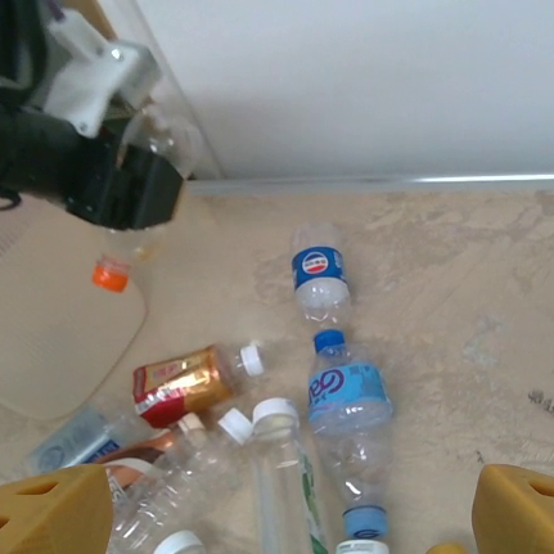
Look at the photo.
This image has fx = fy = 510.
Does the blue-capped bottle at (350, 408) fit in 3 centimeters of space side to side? No
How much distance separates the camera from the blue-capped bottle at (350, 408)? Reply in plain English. The blue-capped bottle at (350, 408) is at a depth of 42.1 centimeters.
